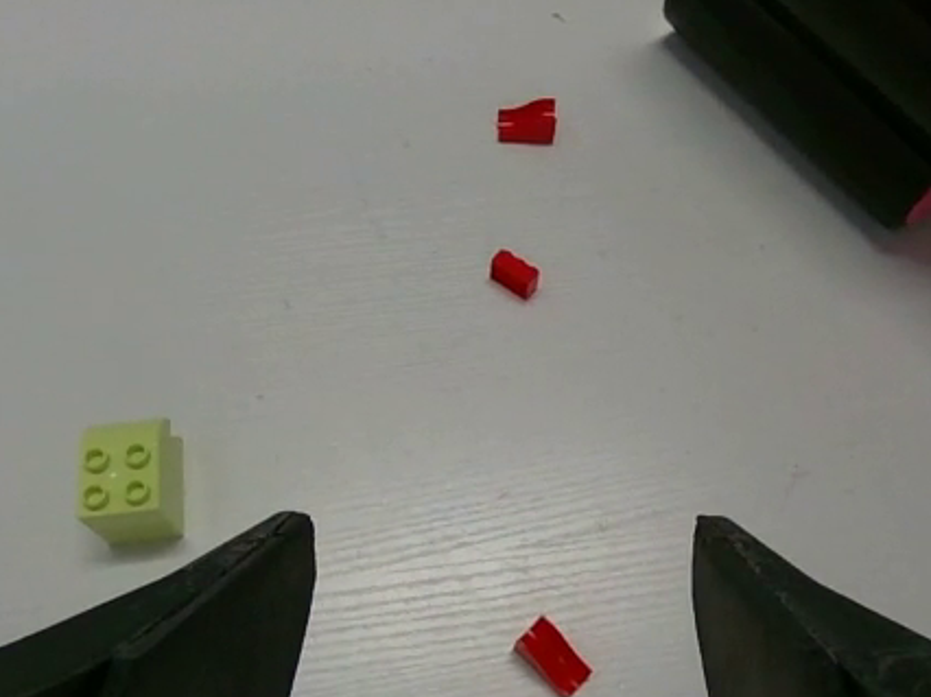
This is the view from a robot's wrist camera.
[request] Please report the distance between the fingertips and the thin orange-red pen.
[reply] no thin orange-red pen visible
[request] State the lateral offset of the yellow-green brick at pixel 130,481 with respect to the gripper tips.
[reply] left: 16 cm
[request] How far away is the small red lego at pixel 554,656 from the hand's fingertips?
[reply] 23 cm
